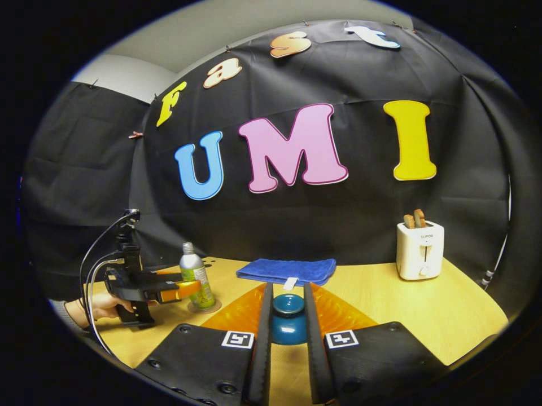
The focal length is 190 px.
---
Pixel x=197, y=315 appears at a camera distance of 0.347 m.
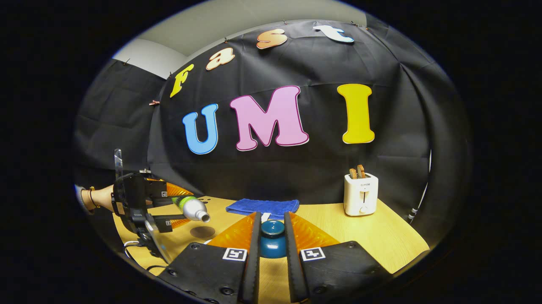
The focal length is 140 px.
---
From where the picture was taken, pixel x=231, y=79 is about 0.695 m away.
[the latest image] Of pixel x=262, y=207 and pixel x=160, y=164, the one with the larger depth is pixel x=160, y=164.
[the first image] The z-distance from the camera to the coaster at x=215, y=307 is 0.397 m.
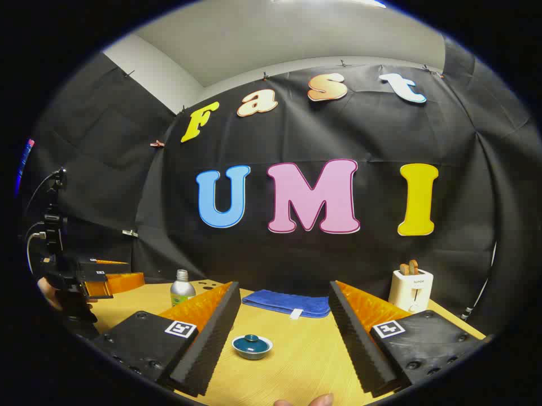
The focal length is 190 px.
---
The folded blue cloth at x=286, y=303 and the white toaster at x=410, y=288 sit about 0.459 m from each other.
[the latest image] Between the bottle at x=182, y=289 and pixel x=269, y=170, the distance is 0.645 m.
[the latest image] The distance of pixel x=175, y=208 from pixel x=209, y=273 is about 0.504 m.
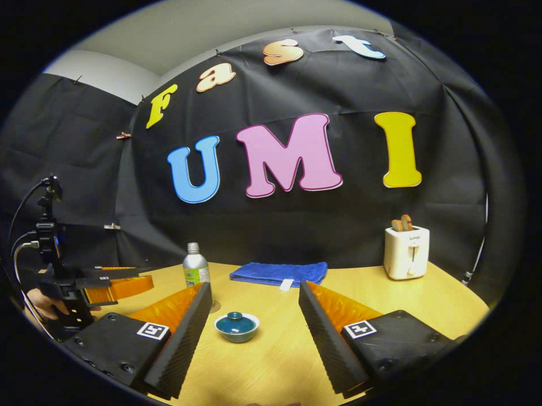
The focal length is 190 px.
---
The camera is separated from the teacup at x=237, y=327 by 0.234 m.
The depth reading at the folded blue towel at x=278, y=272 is 0.636 m.
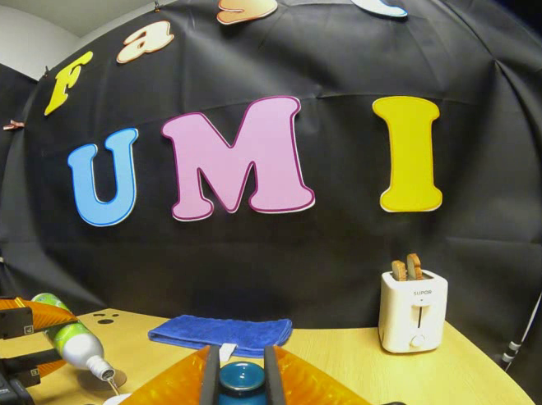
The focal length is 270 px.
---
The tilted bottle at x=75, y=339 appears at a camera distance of 0.215 m.
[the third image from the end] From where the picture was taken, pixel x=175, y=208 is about 1.043 m away.
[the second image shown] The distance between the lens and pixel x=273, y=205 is 0.639 m.
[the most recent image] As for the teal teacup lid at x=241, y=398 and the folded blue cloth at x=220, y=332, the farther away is the folded blue cloth.
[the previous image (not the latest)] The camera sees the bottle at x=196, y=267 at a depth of 0.372 m.
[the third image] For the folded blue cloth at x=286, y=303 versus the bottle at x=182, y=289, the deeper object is the folded blue cloth.
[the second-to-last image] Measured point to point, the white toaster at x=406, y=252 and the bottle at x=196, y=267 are 0.542 m apart.
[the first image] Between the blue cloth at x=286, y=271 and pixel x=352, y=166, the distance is 0.465 m.
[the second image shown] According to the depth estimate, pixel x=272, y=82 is 0.608 m from the camera.
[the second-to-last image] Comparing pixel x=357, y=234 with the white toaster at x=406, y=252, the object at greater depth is pixel x=357, y=234.
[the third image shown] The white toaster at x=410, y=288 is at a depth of 0.350 m.
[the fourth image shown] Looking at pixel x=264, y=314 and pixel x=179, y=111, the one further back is pixel x=179, y=111.
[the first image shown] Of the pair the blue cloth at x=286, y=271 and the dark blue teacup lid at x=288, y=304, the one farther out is the blue cloth.
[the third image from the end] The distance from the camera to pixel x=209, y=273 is 0.900 m.
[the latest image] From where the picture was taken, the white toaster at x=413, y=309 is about 0.373 m away.
